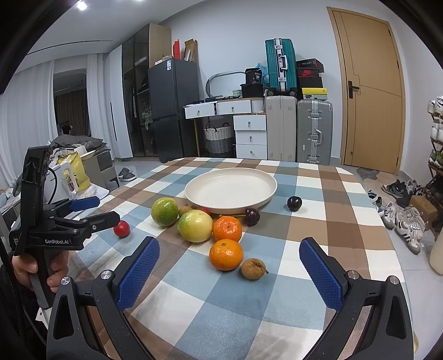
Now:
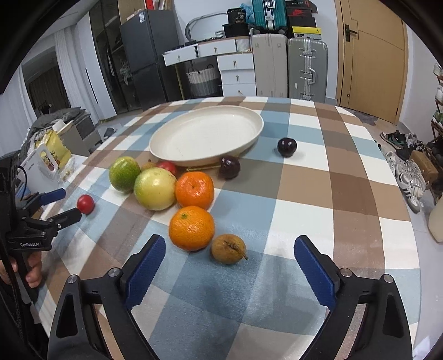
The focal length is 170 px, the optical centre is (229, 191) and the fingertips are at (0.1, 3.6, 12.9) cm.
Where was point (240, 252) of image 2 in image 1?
[262, 269]
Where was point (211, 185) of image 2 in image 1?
[240, 227]
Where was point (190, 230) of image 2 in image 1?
[228, 253]
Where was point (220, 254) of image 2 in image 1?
[248, 270]
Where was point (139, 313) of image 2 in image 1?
[175, 316]
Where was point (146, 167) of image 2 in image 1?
[186, 209]
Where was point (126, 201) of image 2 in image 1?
[163, 233]
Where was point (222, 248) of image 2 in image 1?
[250, 266]
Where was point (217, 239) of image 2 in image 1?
[246, 261]
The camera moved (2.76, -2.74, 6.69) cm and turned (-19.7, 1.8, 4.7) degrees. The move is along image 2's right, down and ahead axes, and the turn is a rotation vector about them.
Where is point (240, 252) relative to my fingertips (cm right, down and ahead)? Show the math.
In image 1: (262, 269)
Lens distortion: too large to triangulate
Depth by eye: about 12.7 cm
Right of the camera: about 0.8 cm
Down from the camera: about 4.8 cm
Offset = (right, down, depth) - fingertips = (0.8, 4.8, 12.7) - (0.1, 3.6, 12.9) = (0.7, 1.2, -0.2) cm
Between the fingers? maybe
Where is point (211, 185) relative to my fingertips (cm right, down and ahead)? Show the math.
In image 1: (240, 227)
Lens distortion: small
Corrected for the turn = (240, 227) rotated by (19.7, -1.8, -4.7) degrees = (235, 167)
Disparity in x = 235 - 211 = 24 px
Pixels from centre = 235 - 229 = 6 px
Depth = (focal length * move right - pixels from centre * move ahead) / disparity = (170 * 2.76 - 6 * 6.69) / 24 = (469.2 - 40.14) / 24 = 429.06 / 24 = 17.9 cm
Right of the camera = (x - centre x) * depth / focal length = (211 - 229) * 17.9 / 170 = -1.9 cm
Down from the camera = (y - centre y) * depth / focal length = (185 - 191) * 17.9 / 170 = -0.6 cm
Offset = (right, down, depth) - fingertips = (-1.9, -0.6, 17.9) - (0.1, 3.6, 12.9) = (-2.0, -4.2, 5.0) cm
Between the fingers? no
